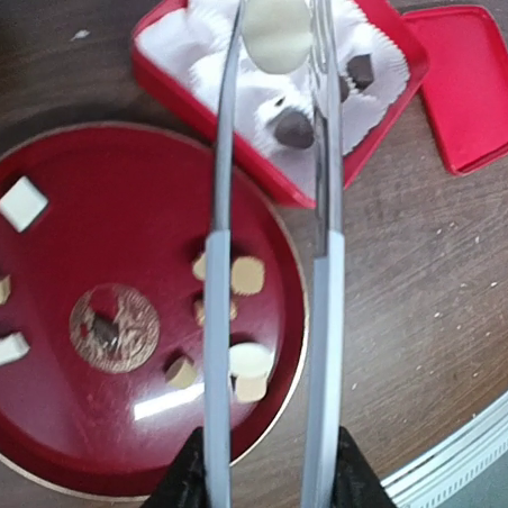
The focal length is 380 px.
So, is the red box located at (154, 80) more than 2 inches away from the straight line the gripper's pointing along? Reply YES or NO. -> YES
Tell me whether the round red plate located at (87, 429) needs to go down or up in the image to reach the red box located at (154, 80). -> up
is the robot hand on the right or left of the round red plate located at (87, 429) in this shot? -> right
